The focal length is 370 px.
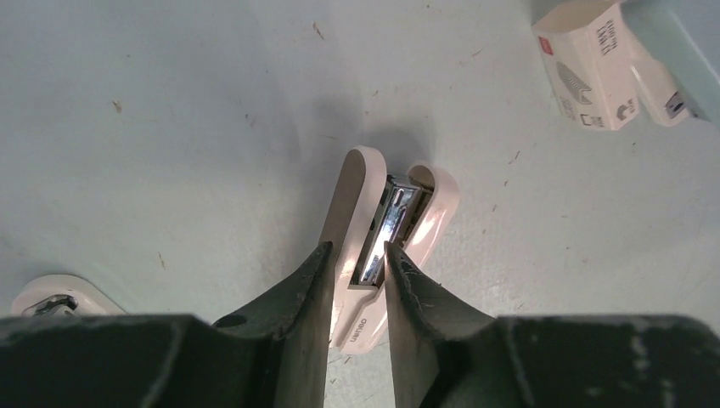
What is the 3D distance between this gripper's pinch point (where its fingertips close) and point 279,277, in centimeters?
5.4

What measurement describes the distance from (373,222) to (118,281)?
0.371ft

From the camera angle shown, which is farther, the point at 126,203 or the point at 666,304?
the point at 666,304

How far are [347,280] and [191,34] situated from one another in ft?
0.359

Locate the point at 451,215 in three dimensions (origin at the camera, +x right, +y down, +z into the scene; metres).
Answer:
(0.039, 0.004, 0.158)

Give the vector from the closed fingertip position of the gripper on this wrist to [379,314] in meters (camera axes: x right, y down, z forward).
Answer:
(0.010, 0.034, 0.025)

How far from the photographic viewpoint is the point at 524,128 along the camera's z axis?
184 mm

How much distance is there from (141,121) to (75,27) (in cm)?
3.2

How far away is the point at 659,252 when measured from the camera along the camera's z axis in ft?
0.930

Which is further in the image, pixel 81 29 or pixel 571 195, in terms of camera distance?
pixel 571 195

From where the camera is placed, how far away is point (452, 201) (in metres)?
0.155

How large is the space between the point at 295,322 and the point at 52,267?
5.29 inches

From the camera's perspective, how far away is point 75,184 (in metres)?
0.133

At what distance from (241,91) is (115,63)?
0.132 ft

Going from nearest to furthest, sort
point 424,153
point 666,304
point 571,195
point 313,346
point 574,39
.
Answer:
point 313,346 → point 574,39 → point 424,153 → point 571,195 → point 666,304

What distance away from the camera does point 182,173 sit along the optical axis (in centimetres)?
14.3

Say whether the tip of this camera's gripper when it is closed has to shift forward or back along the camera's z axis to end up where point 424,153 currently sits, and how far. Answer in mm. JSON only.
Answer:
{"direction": "forward", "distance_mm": 24}

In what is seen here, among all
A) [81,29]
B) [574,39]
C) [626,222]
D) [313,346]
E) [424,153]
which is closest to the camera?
[313,346]

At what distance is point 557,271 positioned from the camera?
0.253 m

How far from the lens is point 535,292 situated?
257mm

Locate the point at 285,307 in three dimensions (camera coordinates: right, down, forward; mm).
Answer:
(-17, 22, 81)

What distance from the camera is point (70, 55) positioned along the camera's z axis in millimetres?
115

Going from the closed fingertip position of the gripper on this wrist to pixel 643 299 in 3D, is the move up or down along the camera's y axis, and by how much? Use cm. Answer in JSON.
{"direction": "down", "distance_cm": 6.4}

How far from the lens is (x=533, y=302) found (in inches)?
10.28

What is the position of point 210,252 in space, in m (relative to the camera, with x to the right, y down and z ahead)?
(-0.068, 0.021, 0.163)

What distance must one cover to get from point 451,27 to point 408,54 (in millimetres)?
21
